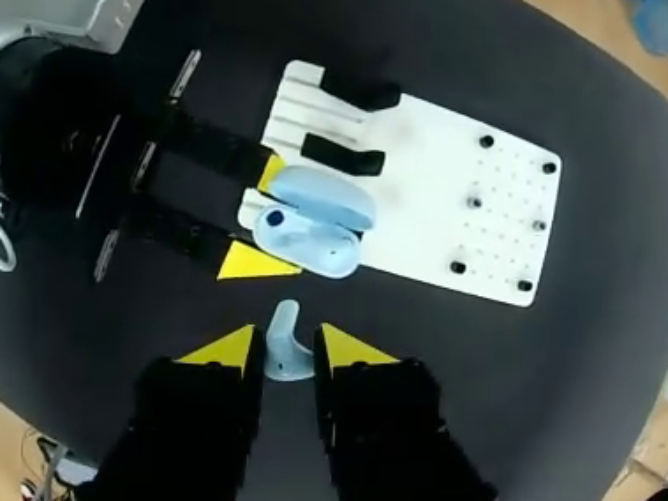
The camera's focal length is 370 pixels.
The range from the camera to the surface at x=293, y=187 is 6.1 in.
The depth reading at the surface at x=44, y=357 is 12.3 in.
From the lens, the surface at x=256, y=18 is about 12.0 in away.
